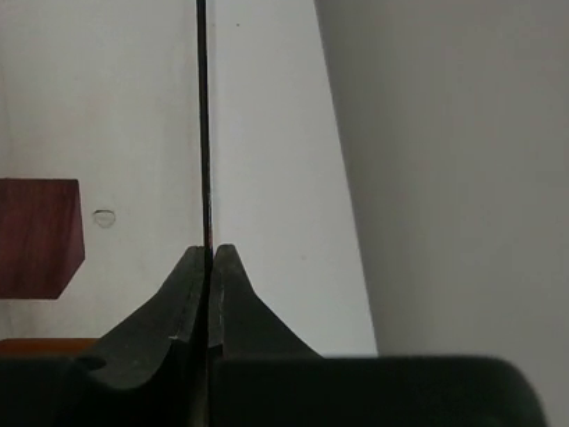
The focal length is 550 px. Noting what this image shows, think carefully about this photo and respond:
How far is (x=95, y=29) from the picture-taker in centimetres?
21.9

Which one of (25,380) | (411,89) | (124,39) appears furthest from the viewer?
(411,89)

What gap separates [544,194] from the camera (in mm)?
376

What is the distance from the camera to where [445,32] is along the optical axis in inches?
14.15

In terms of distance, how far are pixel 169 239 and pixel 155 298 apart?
0.522 feet

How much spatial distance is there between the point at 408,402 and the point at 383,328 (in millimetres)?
499

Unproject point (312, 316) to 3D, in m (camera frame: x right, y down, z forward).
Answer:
(0.018, 0.070, 0.381)

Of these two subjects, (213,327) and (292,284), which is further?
(292,284)

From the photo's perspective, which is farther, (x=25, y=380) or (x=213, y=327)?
(x=213, y=327)

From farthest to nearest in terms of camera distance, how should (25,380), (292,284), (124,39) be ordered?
1. (292,284)
2. (124,39)
3. (25,380)

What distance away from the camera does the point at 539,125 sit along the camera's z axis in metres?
0.357

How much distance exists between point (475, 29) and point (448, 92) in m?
0.045

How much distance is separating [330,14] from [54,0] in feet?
0.737

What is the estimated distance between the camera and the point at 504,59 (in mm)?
348

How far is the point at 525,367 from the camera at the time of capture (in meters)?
0.455

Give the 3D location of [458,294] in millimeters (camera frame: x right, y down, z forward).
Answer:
(137, 64, 455)

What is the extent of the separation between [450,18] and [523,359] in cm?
27.0

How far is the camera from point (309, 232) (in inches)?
14.46

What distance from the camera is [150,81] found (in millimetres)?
240

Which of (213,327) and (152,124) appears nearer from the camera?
(213,327)

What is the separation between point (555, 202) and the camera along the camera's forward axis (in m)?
0.375

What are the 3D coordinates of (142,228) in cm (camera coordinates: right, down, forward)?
(-6.5, 0.7, 24.7)
